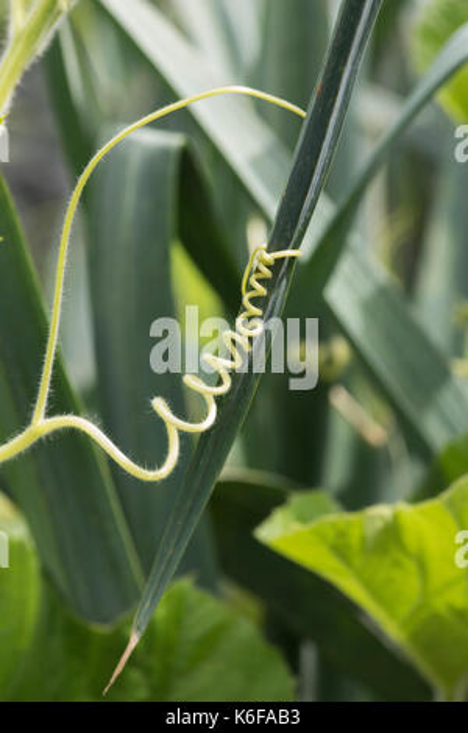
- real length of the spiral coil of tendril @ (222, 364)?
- about 55mm
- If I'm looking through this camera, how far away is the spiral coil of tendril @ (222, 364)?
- about 303mm
